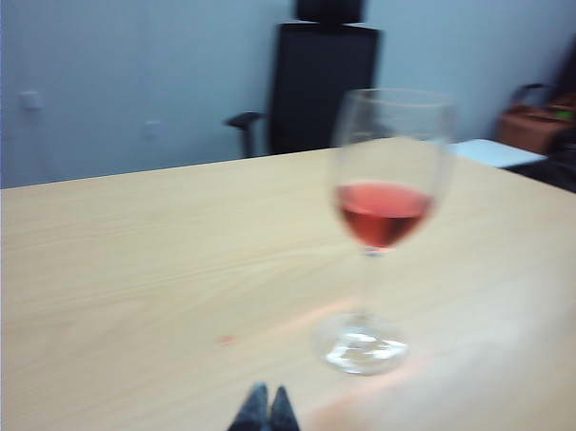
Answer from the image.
* **remaining stroke from the fingertips to the red liquid:** 17 centimetres
* **left/right shift for the red liquid:** right 5 centimetres
